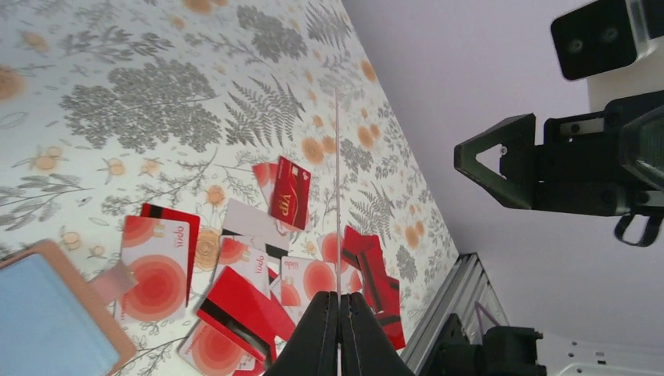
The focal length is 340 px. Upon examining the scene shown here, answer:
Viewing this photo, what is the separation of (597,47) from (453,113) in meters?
0.511

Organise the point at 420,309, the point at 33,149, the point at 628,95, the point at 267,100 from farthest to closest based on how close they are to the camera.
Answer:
the point at 420,309
the point at 267,100
the point at 33,149
the point at 628,95

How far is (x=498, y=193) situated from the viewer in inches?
8.73

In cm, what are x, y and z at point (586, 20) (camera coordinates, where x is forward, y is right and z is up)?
(20.0, 15.1, 9.9)

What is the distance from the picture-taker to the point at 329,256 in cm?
44.2

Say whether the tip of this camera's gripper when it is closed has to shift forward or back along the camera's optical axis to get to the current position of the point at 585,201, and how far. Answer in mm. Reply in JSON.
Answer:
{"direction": "forward", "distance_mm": 112}

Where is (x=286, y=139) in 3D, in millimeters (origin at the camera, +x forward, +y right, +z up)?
(454, -62, 63)

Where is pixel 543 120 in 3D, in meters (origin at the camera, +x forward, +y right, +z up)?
(0.613, 0.383, 0.122)

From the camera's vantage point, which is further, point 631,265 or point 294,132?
point 631,265

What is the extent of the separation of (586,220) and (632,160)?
2.048 feet

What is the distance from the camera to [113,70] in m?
0.313

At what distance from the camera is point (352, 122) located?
583 mm

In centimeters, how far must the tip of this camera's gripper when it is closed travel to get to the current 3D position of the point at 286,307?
29.6

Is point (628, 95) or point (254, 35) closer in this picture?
point (628, 95)

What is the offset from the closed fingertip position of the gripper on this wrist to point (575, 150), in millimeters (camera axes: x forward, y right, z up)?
(126, 157, 58)

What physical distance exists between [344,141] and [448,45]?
0.315 m

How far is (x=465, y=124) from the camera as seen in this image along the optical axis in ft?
2.272

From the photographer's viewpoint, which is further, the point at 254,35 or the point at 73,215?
the point at 254,35

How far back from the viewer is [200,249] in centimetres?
32.1

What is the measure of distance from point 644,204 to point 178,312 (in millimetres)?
340

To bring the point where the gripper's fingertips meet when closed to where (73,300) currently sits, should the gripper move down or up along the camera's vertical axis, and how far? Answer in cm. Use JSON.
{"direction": "down", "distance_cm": 4.5}

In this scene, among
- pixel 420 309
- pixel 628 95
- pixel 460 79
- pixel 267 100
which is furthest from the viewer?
pixel 460 79

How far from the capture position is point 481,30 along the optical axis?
0.625 meters

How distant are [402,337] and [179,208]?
36.6 cm

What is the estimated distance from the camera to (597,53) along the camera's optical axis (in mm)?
201

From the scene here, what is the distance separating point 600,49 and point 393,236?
404 mm

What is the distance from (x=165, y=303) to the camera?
0.283 m
